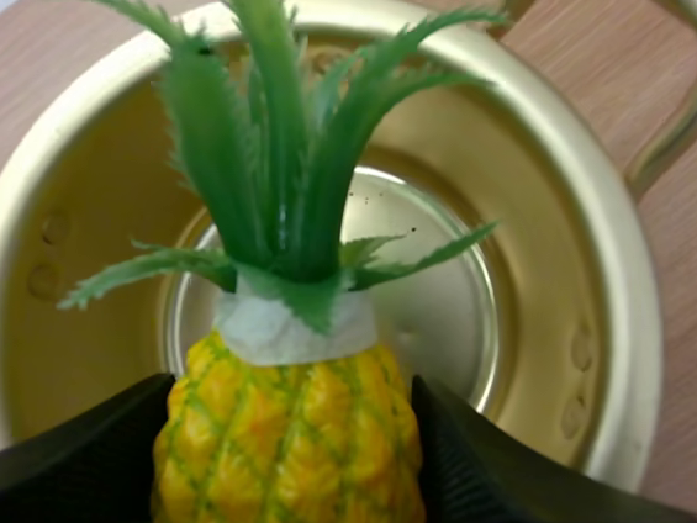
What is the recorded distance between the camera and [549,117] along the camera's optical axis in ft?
0.34

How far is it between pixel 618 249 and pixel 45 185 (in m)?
0.14

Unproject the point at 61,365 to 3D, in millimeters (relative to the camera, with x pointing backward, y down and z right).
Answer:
(-141, 31, -85)

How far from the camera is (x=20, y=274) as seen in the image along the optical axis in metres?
0.13

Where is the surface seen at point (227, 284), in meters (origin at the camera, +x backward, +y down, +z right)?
(-0.093, 0.004, -0.023)

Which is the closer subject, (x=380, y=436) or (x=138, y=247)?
(x=380, y=436)

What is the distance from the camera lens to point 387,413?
0.09 m

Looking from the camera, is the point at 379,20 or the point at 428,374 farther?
the point at 428,374

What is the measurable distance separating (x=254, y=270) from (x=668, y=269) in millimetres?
151

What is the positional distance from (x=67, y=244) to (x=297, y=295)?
9.1cm

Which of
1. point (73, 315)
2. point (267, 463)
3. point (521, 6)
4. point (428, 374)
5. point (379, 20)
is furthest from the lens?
point (521, 6)

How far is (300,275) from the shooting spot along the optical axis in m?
0.09

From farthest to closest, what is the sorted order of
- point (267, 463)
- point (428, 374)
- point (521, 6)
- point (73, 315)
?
point (521, 6)
point (428, 374)
point (73, 315)
point (267, 463)

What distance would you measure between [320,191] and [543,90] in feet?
0.19

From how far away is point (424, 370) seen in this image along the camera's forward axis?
17.0cm

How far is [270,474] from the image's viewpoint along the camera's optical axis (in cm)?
8.0

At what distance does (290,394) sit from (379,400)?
1.7 cm

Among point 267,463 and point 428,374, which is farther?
point 428,374

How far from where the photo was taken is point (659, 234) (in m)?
0.17

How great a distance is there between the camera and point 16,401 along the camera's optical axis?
0.12 meters

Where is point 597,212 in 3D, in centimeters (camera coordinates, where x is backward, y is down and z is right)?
(-10.0, -1.0, 5.2)

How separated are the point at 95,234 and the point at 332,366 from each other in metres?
0.10

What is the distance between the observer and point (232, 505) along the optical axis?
8.0 cm
